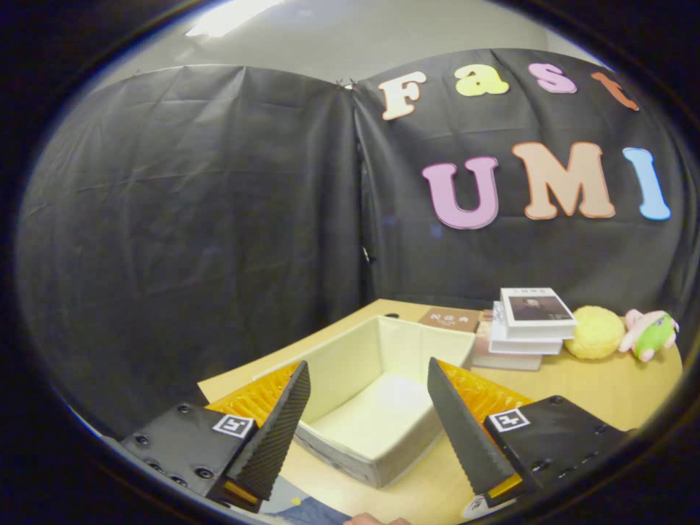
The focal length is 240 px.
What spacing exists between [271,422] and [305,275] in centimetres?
91.3

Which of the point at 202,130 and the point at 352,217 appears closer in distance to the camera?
the point at 202,130

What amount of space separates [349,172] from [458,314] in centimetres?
88.8

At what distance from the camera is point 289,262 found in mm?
920

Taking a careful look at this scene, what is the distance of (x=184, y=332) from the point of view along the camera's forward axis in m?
0.61

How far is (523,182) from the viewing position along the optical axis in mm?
686

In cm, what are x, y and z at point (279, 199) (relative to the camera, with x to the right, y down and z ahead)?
(-28.0, -28.5, 88.7)

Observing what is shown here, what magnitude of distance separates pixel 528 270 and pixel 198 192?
1238 mm

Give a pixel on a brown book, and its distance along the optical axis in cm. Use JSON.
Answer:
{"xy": [450, 319], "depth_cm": 60.8}

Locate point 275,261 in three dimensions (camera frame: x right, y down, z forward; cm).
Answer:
(-28.1, -0.6, 88.0)

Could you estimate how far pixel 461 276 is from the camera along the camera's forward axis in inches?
37.34

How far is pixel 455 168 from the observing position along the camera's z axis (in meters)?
0.88

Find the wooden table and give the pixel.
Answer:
[597,386]

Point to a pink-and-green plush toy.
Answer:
(650, 334)

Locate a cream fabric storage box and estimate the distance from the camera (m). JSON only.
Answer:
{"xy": [378, 364], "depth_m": 0.431}

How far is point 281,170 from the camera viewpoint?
883 millimetres

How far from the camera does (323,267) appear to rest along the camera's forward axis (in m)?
1.05

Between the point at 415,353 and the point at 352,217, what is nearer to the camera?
the point at 415,353

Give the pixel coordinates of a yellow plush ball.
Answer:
(596, 333)

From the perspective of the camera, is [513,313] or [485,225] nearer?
[513,313]

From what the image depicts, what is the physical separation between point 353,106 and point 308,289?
4.031ft

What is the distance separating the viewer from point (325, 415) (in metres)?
0.34
